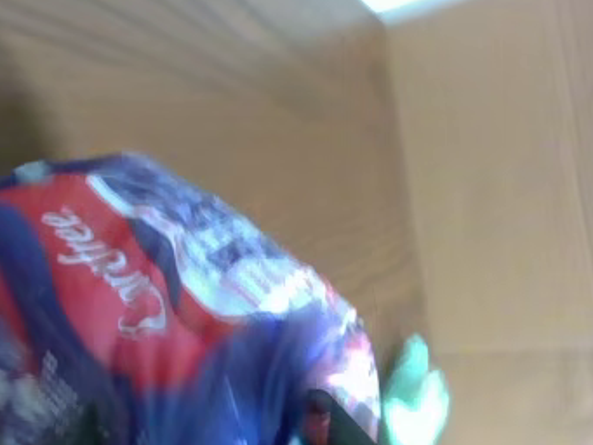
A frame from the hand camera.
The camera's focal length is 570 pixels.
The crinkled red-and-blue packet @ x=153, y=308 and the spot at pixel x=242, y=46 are 33.3 cm apart.
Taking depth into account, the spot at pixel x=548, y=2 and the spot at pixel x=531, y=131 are 13.9 cm apart.
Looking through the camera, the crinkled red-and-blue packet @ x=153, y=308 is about 9.5 cm away.
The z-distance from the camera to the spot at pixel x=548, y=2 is 66.9 cm.
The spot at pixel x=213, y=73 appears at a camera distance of 35.3 cm.
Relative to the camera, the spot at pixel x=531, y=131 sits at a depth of 67.5 cm.
